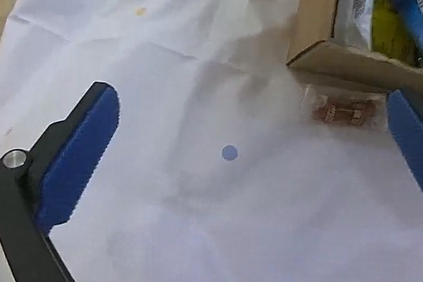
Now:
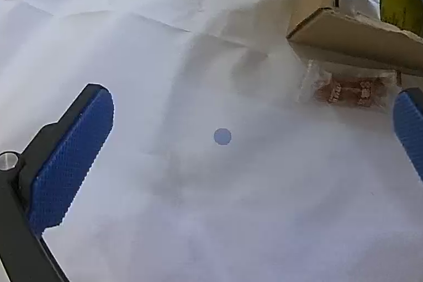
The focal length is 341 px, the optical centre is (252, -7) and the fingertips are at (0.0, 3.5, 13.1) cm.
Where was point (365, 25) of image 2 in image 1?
[357, 55]
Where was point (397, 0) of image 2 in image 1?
[386, 31]
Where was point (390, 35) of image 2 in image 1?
[379, 62]
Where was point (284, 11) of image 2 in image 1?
[284, 40]
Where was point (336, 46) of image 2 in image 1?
[331, 71]
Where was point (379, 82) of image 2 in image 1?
[371, 104]
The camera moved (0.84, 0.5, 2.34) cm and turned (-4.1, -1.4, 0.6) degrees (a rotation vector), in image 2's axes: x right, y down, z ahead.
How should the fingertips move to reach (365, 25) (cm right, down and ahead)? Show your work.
In image 1: (357, 55)
Lens distortion: small
With the camera's turn undone = (357, 55) rotated by (4.1, 1.4, -0.6) degrees = (366, 29)
Disparity in y = 29 - 25 = 4 px, too small to triangulate
Depth: about 14.7 cm
Right of the camera: about 5.1 cm
Down from the camera: about 1.5 cm
Offset = (right, down, depth) - fingertips = (5.1, 1.5, 14.7) - (0.0, 3.5, 13.1) = (5.1, -2.0, 1.6) cm
Between the fingers? no
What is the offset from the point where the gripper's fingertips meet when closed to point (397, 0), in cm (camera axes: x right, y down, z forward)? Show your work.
In image 1: (386, 31)
Lens distortion: too large to triangulate
Depth: about 21.0 cm
Right of the camera: about 9.6 cm
Down from the camera: about 0.5 cm
Offset = (right, down, depth) - fingertips = (9.6, 0.5, 21.0) - (0.0, 3.5, 13.1) = (9.6, -3.0, 7.9) cm
Between the fingers? no
